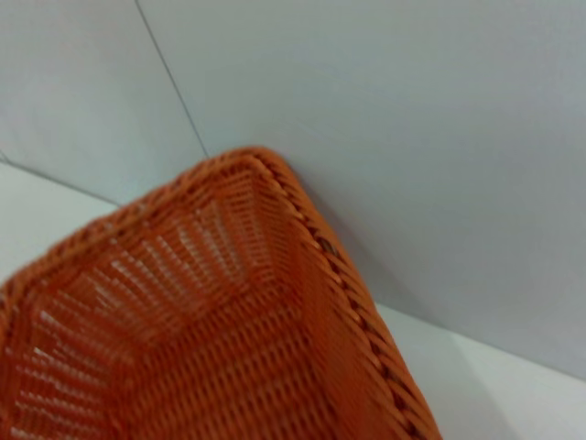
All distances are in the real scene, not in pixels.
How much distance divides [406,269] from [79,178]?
1.245 ft

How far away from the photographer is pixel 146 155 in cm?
44.0

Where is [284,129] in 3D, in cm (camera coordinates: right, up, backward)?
(-0.8, 5.2, -31.3)

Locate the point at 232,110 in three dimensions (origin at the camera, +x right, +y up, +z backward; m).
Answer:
(-0.040, 0.066, -0.330)

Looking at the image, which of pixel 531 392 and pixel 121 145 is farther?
pixel 121 145

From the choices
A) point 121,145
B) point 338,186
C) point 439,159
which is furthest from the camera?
point 121,145

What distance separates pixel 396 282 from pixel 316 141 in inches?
4.18

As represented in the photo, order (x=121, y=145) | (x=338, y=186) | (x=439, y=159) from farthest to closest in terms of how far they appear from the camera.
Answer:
(x=121, y=145) → (x=338, y=186) → (x=439, y=159)

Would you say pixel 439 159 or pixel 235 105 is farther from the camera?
pixel 235 105

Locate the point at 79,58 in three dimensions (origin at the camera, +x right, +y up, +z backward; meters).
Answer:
(-0.157, 0.116, -0.399)

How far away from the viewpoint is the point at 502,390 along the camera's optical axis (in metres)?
0.296

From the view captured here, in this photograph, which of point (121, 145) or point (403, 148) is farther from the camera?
point (121, 145)

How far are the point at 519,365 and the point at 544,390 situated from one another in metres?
0.018

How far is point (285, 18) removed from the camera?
256mm

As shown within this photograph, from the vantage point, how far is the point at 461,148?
0.245 m

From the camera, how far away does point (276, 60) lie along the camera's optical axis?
0.277 m

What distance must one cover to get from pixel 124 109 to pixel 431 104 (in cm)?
25.4

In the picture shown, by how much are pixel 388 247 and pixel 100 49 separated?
23.1 centimetres

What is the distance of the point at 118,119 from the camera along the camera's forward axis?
0.428 meters

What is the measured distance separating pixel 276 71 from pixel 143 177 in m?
0.230

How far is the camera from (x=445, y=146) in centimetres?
25.0

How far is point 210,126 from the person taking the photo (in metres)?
0.357

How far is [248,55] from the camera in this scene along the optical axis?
0.944 ft
